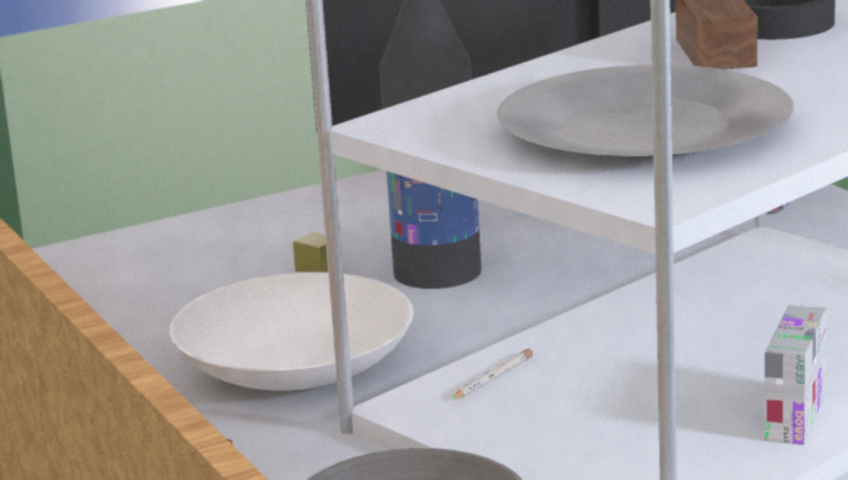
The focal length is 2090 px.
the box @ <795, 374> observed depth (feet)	4.6
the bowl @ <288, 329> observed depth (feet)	5.5
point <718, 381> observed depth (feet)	5.0
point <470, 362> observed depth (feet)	5.2
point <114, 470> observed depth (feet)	4.6
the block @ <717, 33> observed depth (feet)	4.9
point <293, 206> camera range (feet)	6.5
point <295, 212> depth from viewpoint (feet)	6.4
